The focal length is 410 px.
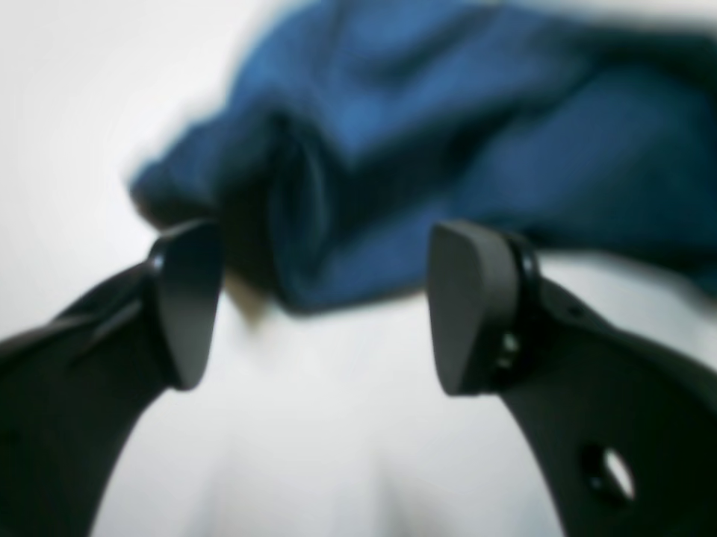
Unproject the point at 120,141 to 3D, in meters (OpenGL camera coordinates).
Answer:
(-0.140, 0.075, -0.229)

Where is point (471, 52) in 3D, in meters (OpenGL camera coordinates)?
(0.079, 0.152, -0.292)

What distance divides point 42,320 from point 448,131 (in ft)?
0.846

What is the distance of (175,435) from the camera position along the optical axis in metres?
0.197

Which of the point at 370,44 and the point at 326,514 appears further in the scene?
the point at 370,44

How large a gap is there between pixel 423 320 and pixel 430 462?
0.251 feet

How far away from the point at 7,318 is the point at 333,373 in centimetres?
17.2

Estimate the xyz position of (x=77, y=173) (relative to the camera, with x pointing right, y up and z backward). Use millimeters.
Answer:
(-160, 54, -219)

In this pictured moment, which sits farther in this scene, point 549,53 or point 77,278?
point 549,53

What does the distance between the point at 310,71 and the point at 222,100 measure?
0.197 ft

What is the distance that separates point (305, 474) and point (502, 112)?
256mm

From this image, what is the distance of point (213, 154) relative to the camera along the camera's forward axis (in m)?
0.220

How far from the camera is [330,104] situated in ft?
0.846

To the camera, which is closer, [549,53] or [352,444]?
[352,444]

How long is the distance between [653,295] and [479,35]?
0.710 feet

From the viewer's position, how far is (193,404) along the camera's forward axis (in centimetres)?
20.2

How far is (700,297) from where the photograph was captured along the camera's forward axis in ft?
0.938

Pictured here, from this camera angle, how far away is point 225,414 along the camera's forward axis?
0.671 ft

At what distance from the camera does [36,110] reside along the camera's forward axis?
8.77 inches

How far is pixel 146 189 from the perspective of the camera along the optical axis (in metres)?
0.219

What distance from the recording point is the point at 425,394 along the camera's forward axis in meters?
0.230
